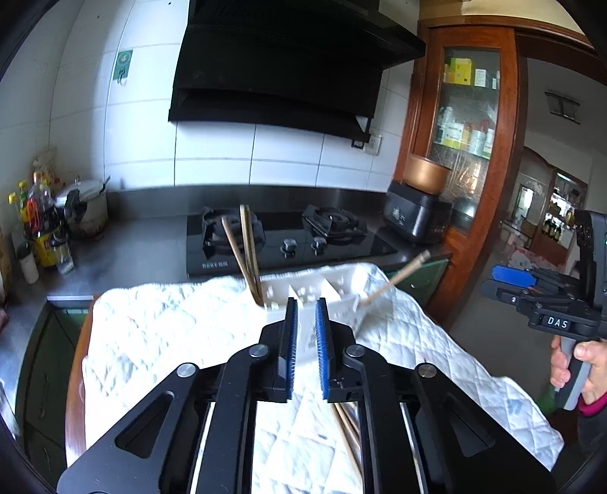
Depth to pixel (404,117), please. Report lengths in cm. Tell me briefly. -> That's 115.5 cm.
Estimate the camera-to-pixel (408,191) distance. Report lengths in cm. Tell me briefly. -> Looks like 94.9 cm.
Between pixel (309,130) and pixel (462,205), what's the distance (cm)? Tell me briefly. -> 85.4 cm
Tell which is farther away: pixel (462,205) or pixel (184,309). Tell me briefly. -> Looks like pixel (462,205).
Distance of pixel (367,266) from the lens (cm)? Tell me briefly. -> 68.0 cm.
